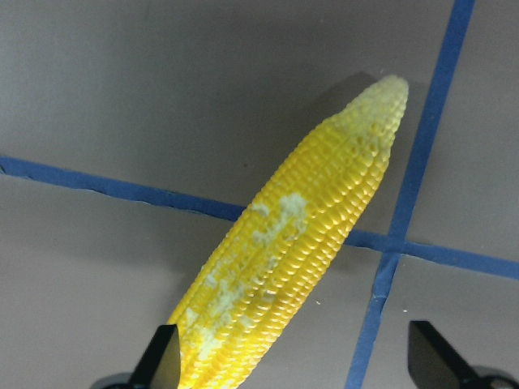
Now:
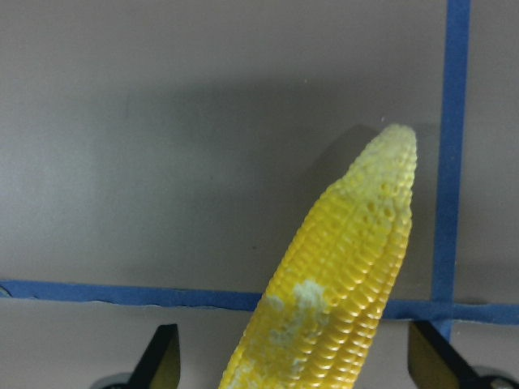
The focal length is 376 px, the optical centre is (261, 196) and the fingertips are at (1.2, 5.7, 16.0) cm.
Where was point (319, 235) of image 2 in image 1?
[311, 158]
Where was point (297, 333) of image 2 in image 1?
[276, 236]
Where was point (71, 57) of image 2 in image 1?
out of view
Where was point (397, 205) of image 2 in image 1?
[381, 144]
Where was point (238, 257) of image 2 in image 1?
[229, 171]
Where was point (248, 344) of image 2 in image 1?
[231, 241]
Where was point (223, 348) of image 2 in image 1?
[201, 249]
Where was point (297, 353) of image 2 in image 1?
[275, 251]
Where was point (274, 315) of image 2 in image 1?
[259, 220]
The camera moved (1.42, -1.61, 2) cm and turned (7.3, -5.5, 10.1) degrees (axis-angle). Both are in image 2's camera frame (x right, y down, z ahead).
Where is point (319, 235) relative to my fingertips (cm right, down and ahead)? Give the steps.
Match in image 1: (311, 158)
Lens distortion: small
Corrected for the turn = (311, 158) rotated by (-7.3, 5.5, -10.1) degrees = (344, 194)
Shift in y = 194 - 235 = -41 px
Pixels from centre = 194 - 196 = -2 px
Depth = (focal length * move down - pixels from centre * move ahead) / shift = (376 * (-1.61) - (-2) * 2) / (-41) = (-605.36 - (-4)) / (-41) = -601.36 / (-41) = 14.7 cm
Right of the camera = (x - centre x) * depth / focal length = (319 - 261) * 14.7 / 376 = 2.3 cm
Down from the camera = (y - centre y) * depth / focal length = (235 - 196) * 14.7 / 376 = 1.5 cm
Offset = (right, down, depth) - fingertips = (2.3, 1.5, 14.7) - (1.2, 5.7, 16.0) = (1.1, -4.2, -1.3) cm
Would closing now pinch that exact spot? no
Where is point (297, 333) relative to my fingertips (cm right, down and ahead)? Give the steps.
Match in image 1: (276, 236)
Lens distortion: small
Corrected for the turn = (276, 236) rotated by (-7.3, 5.5, -10.1) degrees = (324, 279)
Shift in y = 279 - 333 = -54 px
Pixels from centre = 279 - 196 = 83 px
Depth = (focal length * move down - pixels from centre * move ahead) / shift = (376 * (-1.61) - 83 * 2) / (-54) = (-605.36 - 166) / (-54) = -771.36 / (-54) = 14.3 cm
Right of the camera = (x - centre x) * depth / focal length = (297 - 261) * 14.3 / 376 = 1.4 cm
Down from the camera = (y - centre y) * depth / focal length = (333 - 196) * 14.3 / 376 = 5.2 cm
Offset = (right, down, depth) - fingertips = (1.4, 5.2, 14.3) - (1.2, 5.7, 16.0) = (0.2, -0.5, -1.7) cm
Would closing now pinch that exact spot? yes
